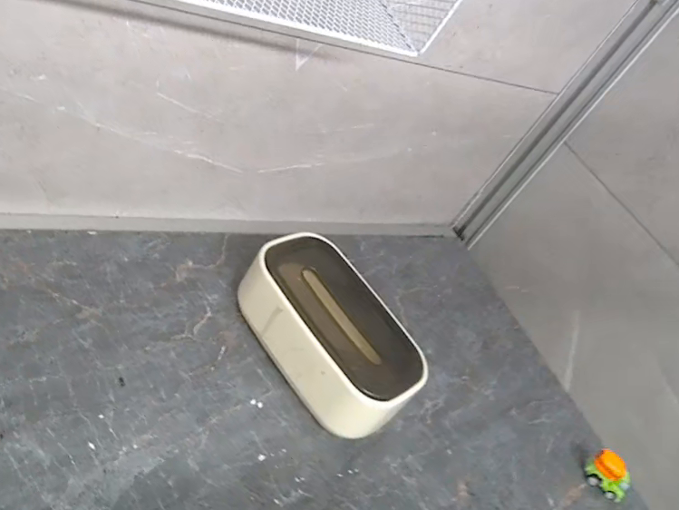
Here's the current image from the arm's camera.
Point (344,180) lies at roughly 0.812 metres from the camera.
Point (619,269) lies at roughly 0.886 metres from the camera.
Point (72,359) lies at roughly 0.499 metres from the camera.
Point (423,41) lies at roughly 0.533 metres from the camera.
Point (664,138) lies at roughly 0.843 metres from the camera.
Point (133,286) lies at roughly 0.587 metres from the camera.
